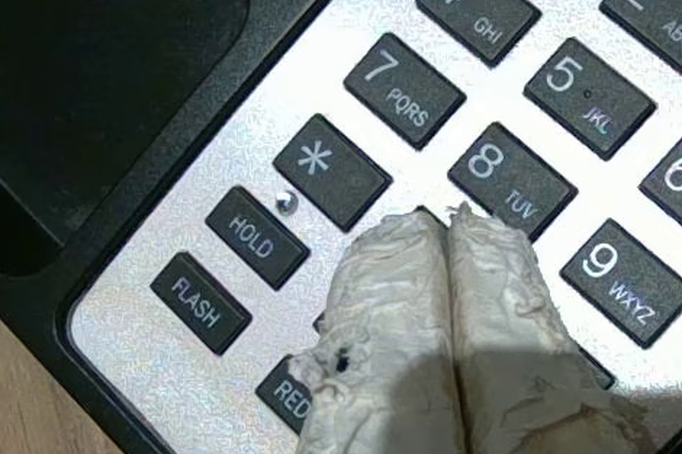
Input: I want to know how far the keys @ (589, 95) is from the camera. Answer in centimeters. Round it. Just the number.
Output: 12
